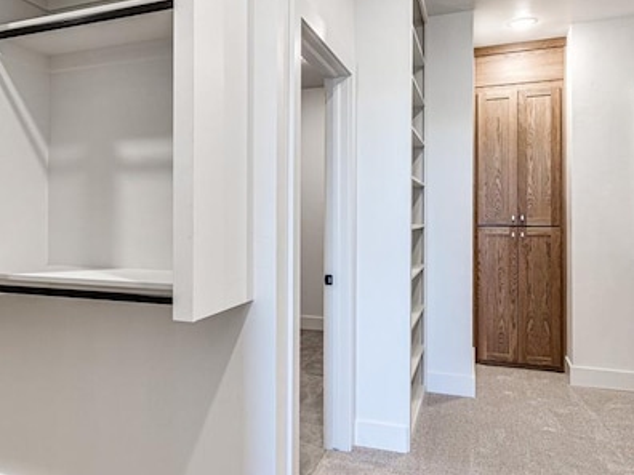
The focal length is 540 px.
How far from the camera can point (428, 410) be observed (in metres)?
3.37

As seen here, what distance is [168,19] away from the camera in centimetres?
156

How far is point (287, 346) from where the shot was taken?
1.80 meters

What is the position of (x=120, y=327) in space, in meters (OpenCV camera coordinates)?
(-0.70, 0.32, 1.87)

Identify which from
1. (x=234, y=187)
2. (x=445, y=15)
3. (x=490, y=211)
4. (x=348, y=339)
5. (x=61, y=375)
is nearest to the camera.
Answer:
(x=234, y=187)

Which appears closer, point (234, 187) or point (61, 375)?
point (234, 187)

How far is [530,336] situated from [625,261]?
867 mm

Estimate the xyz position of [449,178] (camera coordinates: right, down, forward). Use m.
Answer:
(0.86, -0.40, 3.65)

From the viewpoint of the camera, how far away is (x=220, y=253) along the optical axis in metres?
1.51

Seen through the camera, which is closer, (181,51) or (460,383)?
(181,51)

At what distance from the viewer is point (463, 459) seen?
2.70 metres

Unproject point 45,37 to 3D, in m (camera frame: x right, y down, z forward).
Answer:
(-0.91, -0.67, 1.70)

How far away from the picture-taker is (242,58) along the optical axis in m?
1.64

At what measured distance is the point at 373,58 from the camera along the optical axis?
280 cm

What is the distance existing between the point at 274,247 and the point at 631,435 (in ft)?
8.17

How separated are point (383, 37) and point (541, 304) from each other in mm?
2540

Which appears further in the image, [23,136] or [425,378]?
[425,378]

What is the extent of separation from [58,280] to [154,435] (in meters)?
0.67

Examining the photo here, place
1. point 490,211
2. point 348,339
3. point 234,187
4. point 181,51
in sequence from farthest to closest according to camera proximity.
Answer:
point 490,211 → point 348,339 → point 234,187 → point 181,51

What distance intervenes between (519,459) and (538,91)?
109 inches

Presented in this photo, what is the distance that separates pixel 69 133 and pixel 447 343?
2733 millimetres

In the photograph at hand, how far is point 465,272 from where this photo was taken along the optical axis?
365cm

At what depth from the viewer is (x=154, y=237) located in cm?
187
